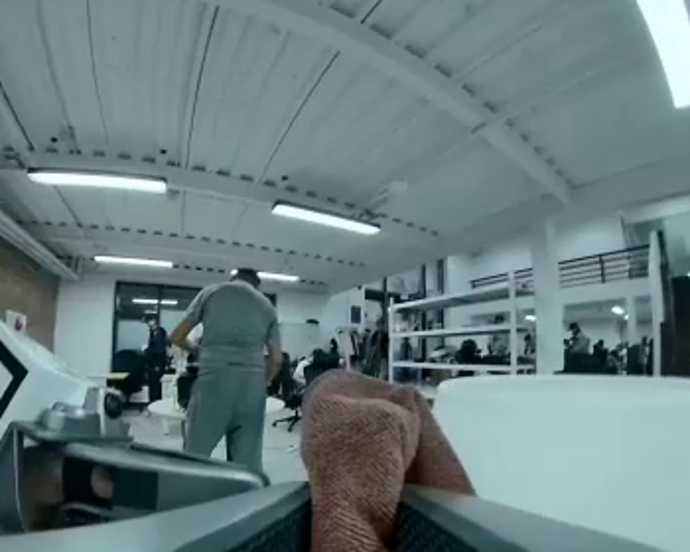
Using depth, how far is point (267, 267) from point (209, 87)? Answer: roughly 10.4 ft
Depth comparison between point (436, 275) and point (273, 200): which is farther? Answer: point (436, 275)
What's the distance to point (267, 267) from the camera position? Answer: roughly 15.8 ft
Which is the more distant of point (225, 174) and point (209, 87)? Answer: point (225, 174)
